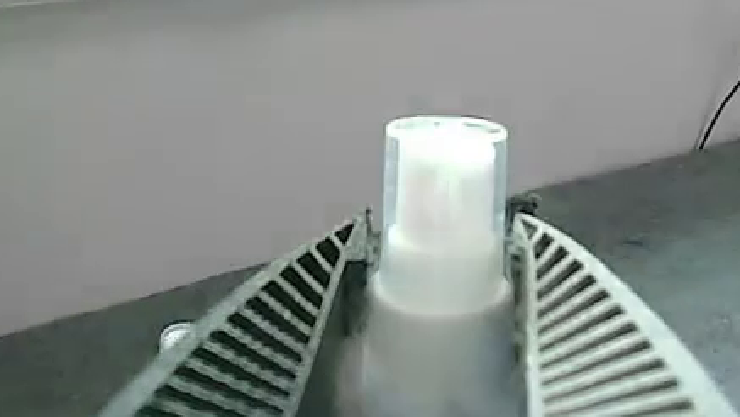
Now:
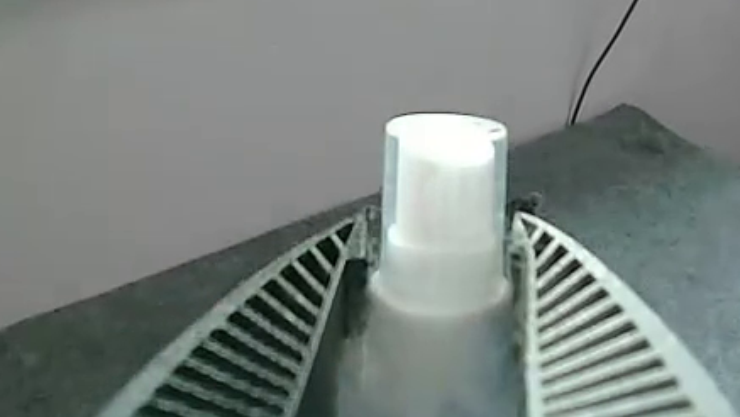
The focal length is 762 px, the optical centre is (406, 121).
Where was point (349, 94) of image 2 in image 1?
[495, 106]
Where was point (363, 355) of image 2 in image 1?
moved
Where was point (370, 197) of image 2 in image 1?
hidden
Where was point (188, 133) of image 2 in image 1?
[356, 130]
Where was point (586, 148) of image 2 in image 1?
[712, 173]
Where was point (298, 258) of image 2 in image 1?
on the gripper
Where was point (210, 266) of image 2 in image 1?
hidden
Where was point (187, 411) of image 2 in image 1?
on the gripper
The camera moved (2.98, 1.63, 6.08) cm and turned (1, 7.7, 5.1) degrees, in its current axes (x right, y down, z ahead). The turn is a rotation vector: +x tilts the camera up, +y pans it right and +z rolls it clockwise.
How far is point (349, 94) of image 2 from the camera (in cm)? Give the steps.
In image 1: (495, 106)
Lens distortion: small
Without the rotation = (495, 106) rotated by (-1, -7.7, -5.1) degrees = (391, 116)
Disparity in x = 391 - 349 = 42 px
Pixels from centre = 391 - 406 = -15 px
Depth = (focal length × move right - pixels from centre × move ahead) / disparity = (762 × 2.98 - (-15) × 6.08) / 42 = (2270.76 - (-91.2)) / 42 = 2361.96 / 42 = 56.2 cm
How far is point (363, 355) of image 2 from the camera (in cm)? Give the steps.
In image 1: it moved, so can't triangulate
Depth by eye ≈ 12.5 cm
